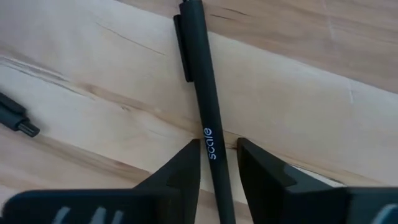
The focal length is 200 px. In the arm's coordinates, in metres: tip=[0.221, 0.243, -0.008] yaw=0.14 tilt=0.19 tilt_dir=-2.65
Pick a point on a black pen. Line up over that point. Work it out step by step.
Black pen: at (208, 118)
Spot straight below the gripper: (222, 146)
Gap right in the picture ≈ -0.008 m
Gap up in the picture ≈ 0.018 m
Picture right, in the arm's axes = (cos(yaw), sin(yaw)) = (cos(0.14), sin(0.14)) = (0.990, 0.140)
Picture up, in the arm's axes = (-sin(yaw), cos(yaw)) = (-0.140, 0.990)
Move = gap right * picture right + gap up * picture up = -0.008 * (0.990, 0.140) + 0.018 * (-0.140, 0.990) = (-0.010, 0.017) m
Goal = tip + move = (0.221, 0.243) + (-0.010, 0.017) = (0.211, 0.260) m
Distance to move = sqrt((-0.010)^2 + 0.017^2) = 0.01972 m
Lined up before the move (within 0.02 m)? 0.01972 < 0.02, so yes
